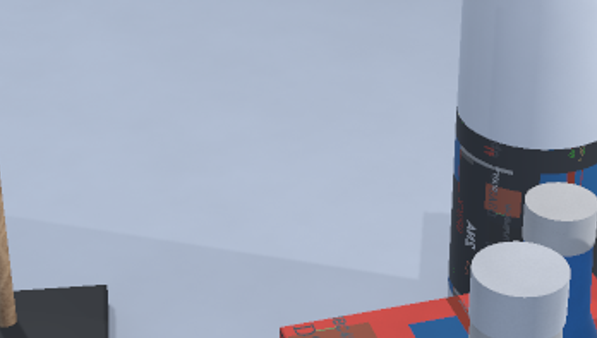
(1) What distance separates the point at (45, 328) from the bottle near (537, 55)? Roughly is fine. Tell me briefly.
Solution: Looks like 34 cm.
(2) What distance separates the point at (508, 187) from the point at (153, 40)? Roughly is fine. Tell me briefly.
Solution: Looks like 52 cm.
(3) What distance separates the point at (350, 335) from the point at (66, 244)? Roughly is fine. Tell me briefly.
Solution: Looks like 30 cm.
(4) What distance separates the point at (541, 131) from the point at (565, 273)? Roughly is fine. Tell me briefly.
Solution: Looks like 36 cm.
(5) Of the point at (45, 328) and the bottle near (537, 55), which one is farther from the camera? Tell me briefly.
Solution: The point at (45, 328), I'd say.
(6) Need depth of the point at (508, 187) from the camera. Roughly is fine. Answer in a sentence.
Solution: It's about 85 cm away.
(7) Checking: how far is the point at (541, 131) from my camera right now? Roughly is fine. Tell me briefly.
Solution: 83 cm from the camera.
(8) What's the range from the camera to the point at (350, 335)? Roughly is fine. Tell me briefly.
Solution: Depth: 81 cm.
